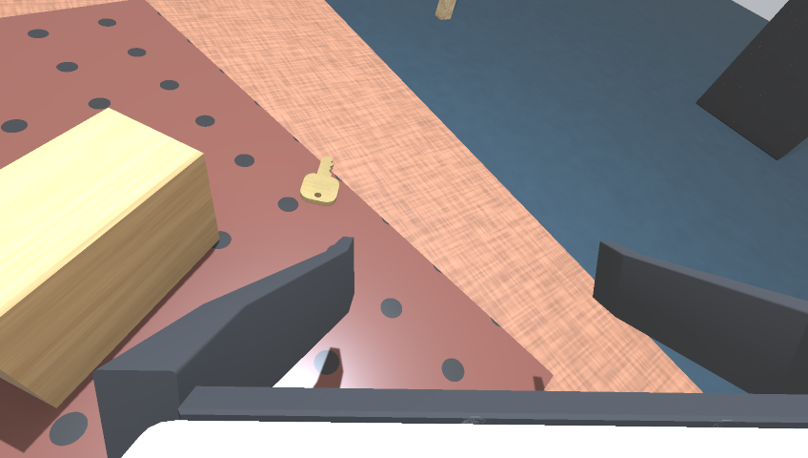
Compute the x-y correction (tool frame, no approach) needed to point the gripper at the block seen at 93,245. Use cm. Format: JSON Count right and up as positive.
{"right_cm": -13, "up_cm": 1}

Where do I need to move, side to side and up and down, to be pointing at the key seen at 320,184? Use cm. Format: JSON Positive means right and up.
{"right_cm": -8, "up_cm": 2}

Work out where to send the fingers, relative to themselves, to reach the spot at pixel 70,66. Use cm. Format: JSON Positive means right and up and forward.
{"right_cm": -24, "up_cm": 9, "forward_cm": 14}

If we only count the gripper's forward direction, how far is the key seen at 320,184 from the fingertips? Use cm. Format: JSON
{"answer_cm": 11}

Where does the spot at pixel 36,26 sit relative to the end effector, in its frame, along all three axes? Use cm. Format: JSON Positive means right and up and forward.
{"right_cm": -28, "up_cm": 12, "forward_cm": 16}

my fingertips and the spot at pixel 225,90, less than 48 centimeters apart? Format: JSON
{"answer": true}

